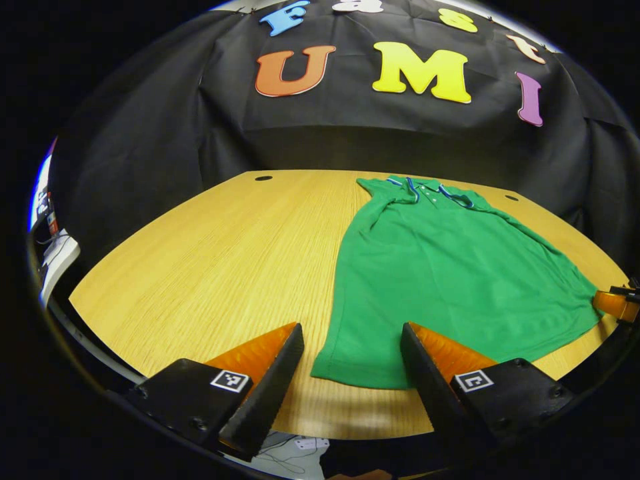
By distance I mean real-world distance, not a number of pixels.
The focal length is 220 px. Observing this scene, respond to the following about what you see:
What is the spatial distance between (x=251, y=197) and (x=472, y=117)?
0.717 m

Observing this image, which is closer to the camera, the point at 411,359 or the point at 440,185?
the point at 411,359

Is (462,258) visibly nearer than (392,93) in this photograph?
Yes

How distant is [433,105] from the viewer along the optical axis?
1.560 ft

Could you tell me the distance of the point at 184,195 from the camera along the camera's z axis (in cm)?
68.9

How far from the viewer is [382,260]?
233mm

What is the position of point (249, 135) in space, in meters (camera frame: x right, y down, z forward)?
(-0.263, -0.414, 0.640)

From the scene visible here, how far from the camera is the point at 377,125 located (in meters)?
0.562

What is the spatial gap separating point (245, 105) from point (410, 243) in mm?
754

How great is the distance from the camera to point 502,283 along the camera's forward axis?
171 millimetres

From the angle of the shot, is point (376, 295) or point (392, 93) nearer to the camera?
point (376, 295)

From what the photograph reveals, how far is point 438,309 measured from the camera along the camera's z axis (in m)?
0.163

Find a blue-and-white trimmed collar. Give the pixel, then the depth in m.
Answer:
[445, 191], 0.423 m

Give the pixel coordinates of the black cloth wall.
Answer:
(151, 154)

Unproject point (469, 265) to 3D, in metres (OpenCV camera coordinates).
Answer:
(0.176, 0.034, 0.207)

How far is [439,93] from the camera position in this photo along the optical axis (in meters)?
0.445

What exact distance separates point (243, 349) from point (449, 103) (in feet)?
2.629

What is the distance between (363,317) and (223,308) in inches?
5.11

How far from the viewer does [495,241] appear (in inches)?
9.54
